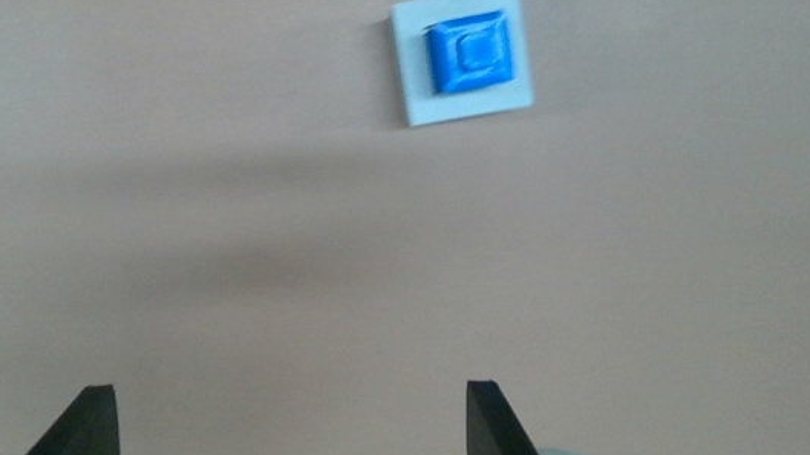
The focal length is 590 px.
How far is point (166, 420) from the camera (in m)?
0.563
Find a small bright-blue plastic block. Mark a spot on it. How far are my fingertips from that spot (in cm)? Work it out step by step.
Where the fingertips would meet: pixel (297, 378), depth ≈ 15.5 cm
Small bright-blue plastic block: pixel (461, 55), depth ≈ 41.3 cm
Forward = object depth − fingertip depth = 41.3 − 15.5 = 25.8 cm
Right of the fingertips ≈ 9.9 cm
Down from the fingertips ≈ -13.7 cm
Total distance = √(forward² + right² + down²) = √(25.8² + 9.9² + (-13.7)²) = 30.8 cm
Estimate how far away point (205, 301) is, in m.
0.545
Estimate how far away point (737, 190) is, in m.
0.504
